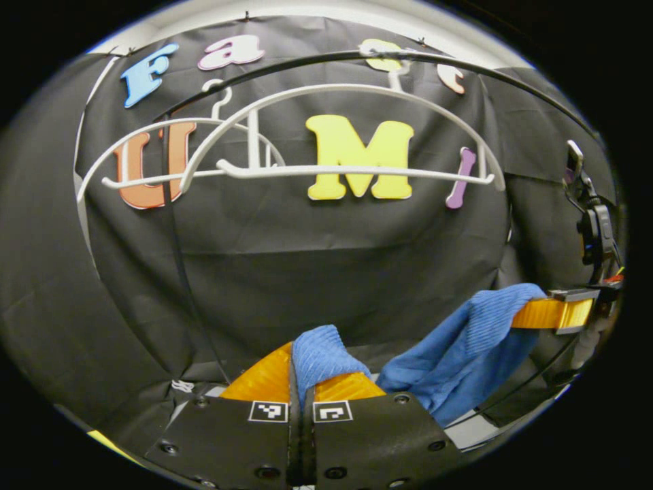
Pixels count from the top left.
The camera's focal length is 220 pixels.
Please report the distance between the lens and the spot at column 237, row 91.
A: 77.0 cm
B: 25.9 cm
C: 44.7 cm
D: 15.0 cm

C: 44.7 cm

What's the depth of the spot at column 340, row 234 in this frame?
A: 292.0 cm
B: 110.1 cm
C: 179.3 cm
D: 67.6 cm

D: 67.6 cm

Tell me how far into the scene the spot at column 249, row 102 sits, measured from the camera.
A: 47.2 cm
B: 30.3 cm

A: 47.2 cm

